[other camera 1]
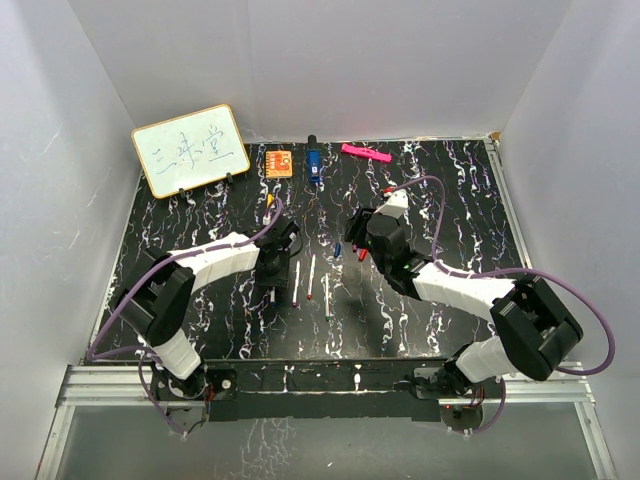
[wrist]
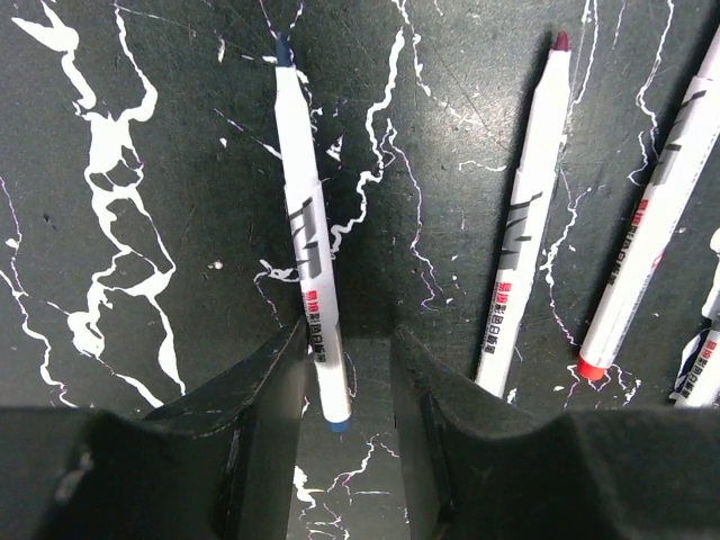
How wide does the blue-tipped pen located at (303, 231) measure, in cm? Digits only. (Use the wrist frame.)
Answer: 1
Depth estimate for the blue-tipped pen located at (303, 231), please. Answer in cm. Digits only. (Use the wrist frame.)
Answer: 12
